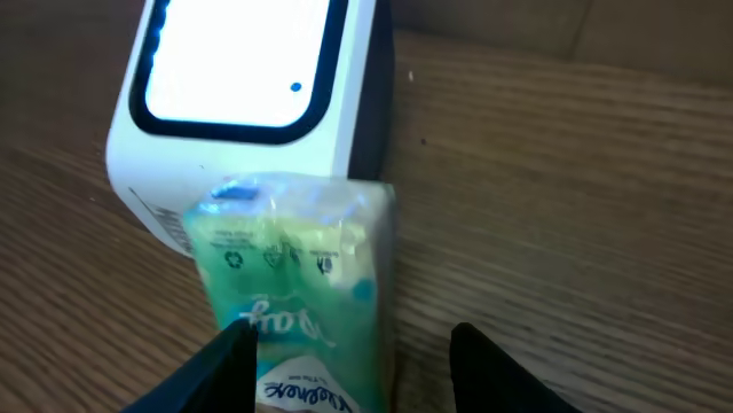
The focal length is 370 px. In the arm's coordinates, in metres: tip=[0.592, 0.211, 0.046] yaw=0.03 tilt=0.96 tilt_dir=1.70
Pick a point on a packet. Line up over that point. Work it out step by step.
Packet: at (291, 233)
Going straight down, the gripper lands at: (362, 341)
Offset right in the image ≈ -0.012 m
Offset up in the image ≈ 0.017 m
Image right, in the arm's axes = (cos(yaw), sin(yaw)) = (cos(0.03), sin(0.03)) = (1.000, 0.030)
Image up, in the arm's axes = (-sin(yaw), cos(yaw)) = (-0.030, 1.000)
Move = offset right × image right + offset up × image up = -0.012 × (1.000, 0.030) + 0.017 × (-0.030, 1.000) = (-0.013, 0.017) m
New position = tip + move = (0.592, 0.211) + (-0.013, 0.017) = (0.579, 0.228) m
Distance to move = √((-0.013)² + 0.017²) = 0.021 m
Lined up to begin with (within 0.02 m)? 0.021 ≥ 0.02, so no
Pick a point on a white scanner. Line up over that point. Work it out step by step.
White scanner: at (255, 95)
Going straight down, the gripper lands at: (362, 341)
Offset right in the image ≈ -0.032 m
Offset up in the image ≈ 0.070 m
Image right, in the arm's axes = (cos(yaw), sin(yaw)) = (cos(0.03), sin(0.03)) = (1.000, 0.030)
Image up, in the arm's axes = (-sin(yaw), cos(yaw)) = (-0.030, 1.000)
Move = offset right × image right + offset up × image up = -0.032 × (1.000, 0.030) + 0.070 × (-0.030, 1.000) = (-0.034, 0.069) m
New position = tip + move = (0.592, 0.211) + (-0.034, 0.069) = (0.558, 0.280) m
Distance to move = √((-0.034)² + 0.069²) = 0.077 m
Lined up to begin with (within 0.02 m)? 0.077 ≥ 0.02, so no
